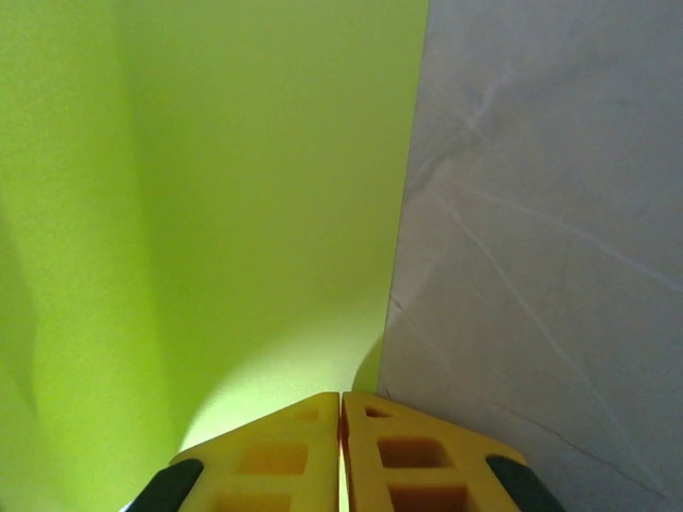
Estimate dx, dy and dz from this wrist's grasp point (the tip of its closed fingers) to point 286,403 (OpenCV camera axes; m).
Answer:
(-0.013, 0.000, 0.007)

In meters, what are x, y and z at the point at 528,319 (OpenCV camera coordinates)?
(0.029, 0.009, 0.063)

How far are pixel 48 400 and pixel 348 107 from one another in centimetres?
10.9

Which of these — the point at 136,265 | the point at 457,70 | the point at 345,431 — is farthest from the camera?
the point at 136,265

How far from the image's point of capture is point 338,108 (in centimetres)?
6.9

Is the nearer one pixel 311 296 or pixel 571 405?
pixel 571 405

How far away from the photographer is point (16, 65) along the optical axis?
89 mm

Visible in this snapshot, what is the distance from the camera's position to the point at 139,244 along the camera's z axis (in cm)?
9.8

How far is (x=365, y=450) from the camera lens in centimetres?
6.6

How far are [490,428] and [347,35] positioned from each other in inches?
2.71

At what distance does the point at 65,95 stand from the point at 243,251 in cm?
5.1

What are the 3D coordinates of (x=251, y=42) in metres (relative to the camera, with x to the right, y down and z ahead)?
(-0.015, -0.037, 0.072)

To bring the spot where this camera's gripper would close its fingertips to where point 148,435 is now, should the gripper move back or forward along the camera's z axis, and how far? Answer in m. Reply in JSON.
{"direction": "forward", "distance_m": 0.023}

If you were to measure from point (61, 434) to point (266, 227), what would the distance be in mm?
88

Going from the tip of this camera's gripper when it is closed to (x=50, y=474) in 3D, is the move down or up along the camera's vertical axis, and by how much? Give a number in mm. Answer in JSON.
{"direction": "down", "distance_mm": 28}

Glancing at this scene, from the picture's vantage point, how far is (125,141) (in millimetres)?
90

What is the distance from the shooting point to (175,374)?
4.27 inches

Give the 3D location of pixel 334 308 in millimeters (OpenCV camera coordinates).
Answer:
(0, 10, 84)

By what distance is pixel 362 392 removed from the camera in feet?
0.289

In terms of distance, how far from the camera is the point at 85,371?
4.28 inches

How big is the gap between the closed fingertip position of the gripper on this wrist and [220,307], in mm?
37

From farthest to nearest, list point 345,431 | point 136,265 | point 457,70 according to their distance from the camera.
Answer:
point 136,265 > point 345,431 > point 457,70

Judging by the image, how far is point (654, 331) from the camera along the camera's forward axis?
0.053 metres

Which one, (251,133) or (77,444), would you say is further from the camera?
(77,444)

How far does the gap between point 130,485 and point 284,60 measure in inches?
4.93

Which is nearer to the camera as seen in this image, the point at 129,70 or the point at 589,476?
the point at 589,476

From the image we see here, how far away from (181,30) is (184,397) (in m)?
0.087
